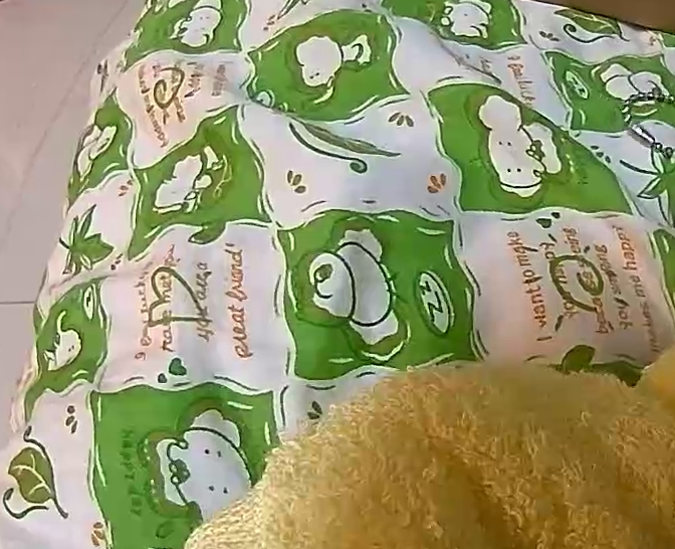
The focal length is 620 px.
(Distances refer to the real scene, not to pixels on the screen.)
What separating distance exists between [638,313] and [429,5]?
12.5cm

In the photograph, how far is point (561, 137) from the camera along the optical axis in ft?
0.462

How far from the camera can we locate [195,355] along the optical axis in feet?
0.408

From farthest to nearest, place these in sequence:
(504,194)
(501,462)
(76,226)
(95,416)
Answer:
(76,226)
(504,194)
(95,416)
(501,462)

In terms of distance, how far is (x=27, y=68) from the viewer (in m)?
1.014

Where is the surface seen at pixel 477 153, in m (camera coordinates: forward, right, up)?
(0.150, 0.034, 0.030)

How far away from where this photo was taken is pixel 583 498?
0.072 m

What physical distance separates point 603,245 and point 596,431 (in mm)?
67

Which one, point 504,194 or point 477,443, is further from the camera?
point 504,194

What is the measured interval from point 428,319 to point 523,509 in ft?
0.198

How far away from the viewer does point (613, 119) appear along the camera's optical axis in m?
0.157

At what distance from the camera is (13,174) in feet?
2.842

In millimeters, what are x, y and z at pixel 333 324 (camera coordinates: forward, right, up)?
(127, -1, -10)

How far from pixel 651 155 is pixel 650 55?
0.050 m

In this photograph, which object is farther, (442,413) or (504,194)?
(504,194)

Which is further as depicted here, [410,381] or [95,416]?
[95,416]

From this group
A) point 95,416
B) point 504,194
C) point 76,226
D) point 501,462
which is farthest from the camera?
point 76,226

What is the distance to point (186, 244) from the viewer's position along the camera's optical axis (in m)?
0.142

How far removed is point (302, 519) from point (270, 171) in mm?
93

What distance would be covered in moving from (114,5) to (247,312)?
1.167 metres

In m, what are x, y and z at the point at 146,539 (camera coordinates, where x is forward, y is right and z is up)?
(0.111, -0.041, -0.049)

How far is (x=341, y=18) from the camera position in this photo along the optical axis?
0.551 ft

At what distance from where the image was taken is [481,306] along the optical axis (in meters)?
0.130
